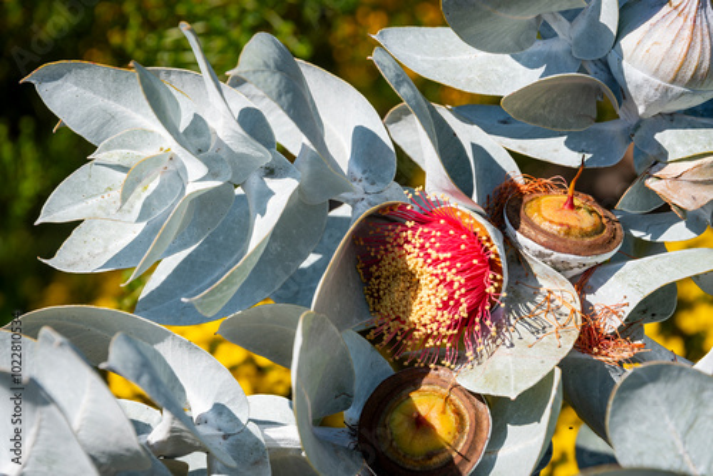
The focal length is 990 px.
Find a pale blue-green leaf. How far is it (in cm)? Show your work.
Pixel: (164, 341)
Edge pixels: (30, 312), (244, 395)
Span in the image = √((244 - 30)² + (395 - 312)²) = 230 px
Actual span ≈ 10.7 cm
Depth = focal length × actual span / span in the image = 990 × 10.7 / 230 = 46.1 cm
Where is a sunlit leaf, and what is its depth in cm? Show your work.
Pixel: (474, 61)
Edge pixels: (375, 37), (573, 71)
Span in the image = √((573 - 375)² + (71 - 37)²) = 201 px
Actual span ≈ 10.7 cm
Depth = focal length × actual span / span in the image = 990 × 10.7 / 201 = 52.7 cm
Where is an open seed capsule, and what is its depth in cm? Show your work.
Pixel: (563, 230)
Edge pixels: (505, 214), (621, 244)
Span in the image = √((621 - 505)² + (244 - 214)²) = 120 px
Actual span ≈ 5.8 cm
Depth = focal length × actual span / span in the image = 990 × 5.8 / 120 = 47.9 cm
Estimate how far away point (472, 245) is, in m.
0.514
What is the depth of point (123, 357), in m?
0.377
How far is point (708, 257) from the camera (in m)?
0.469
